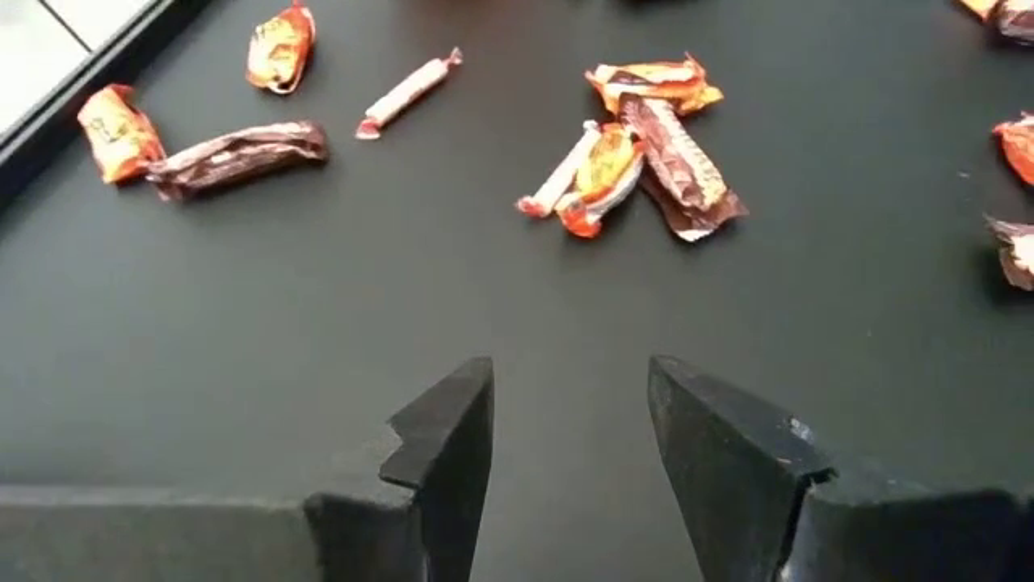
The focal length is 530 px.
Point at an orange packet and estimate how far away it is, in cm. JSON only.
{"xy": [672, 81], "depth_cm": 31.4}
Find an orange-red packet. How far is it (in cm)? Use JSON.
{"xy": [126, 147], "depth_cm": 31.0}
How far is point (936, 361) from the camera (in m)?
0.24
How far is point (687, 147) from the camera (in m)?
0.28
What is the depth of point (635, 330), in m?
0.25
